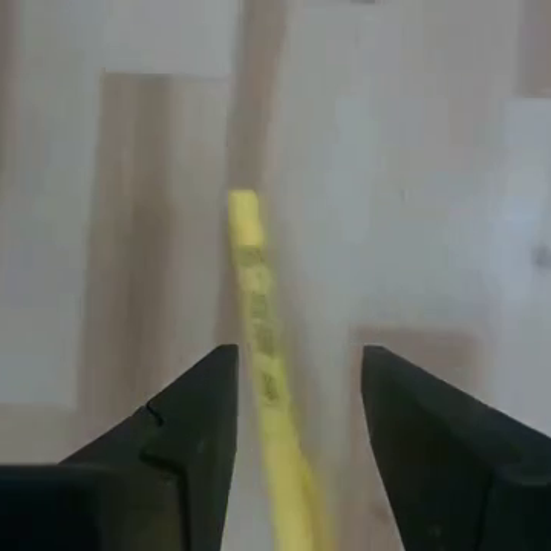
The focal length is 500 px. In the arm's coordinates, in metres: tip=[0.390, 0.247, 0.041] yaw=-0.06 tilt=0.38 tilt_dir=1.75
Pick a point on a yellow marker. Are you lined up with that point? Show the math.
Yellow marker: at (302, 525)
Where the gripper would land: (300, 337)
Error right in the picture ≈ 0.000 m
Error up in the picture ≈ -0.056 m
Picture right, in the arm's axes = (cos(yaw), sin(yaw)) = (cos(-0.06), sin(-0.06)) = (0.998, -0.060)
Picture up, in the arm's axes = (-sin(yaw), cos(yaw)) = (0.060, 0.998)
Move = error right · picture right + error up · picture up = 0.000 · (0.998, -0.060) + (-0.056) · (0.060, 0.998) = (-0.003, -0.056) m
New position = tip + move = (0.390, 0.247) + (-0.003, -0.056) = (0.387, 0.191) m
Distance to move = √((-0.003)² + (-0.056)²) = 0.056 m
Lined up (within 0.02 m)? 0.056 ≥ 0.02, so no
